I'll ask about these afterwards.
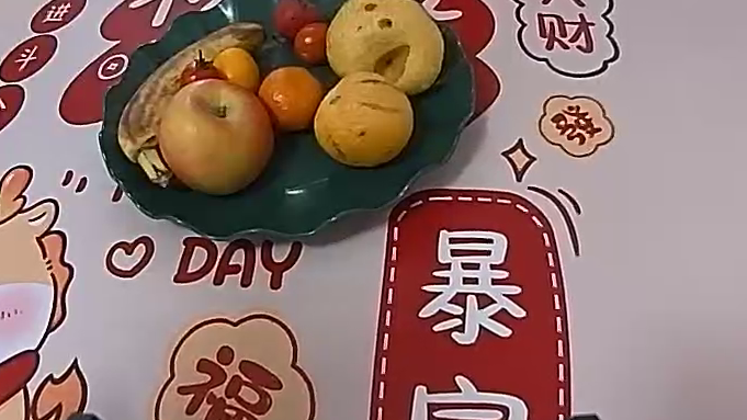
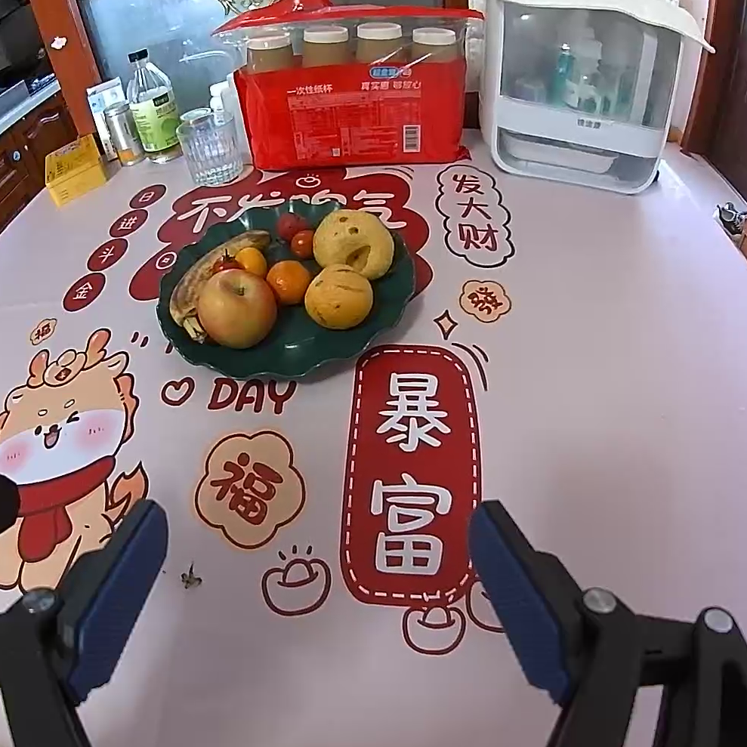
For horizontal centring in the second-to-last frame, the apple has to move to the right.
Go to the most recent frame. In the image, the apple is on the left.
